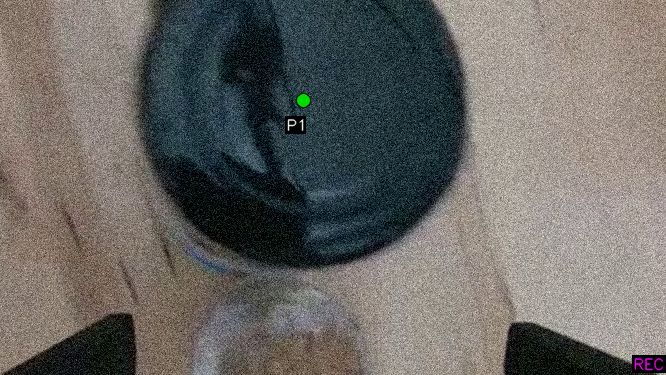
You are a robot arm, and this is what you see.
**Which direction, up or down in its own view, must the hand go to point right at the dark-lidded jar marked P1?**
up

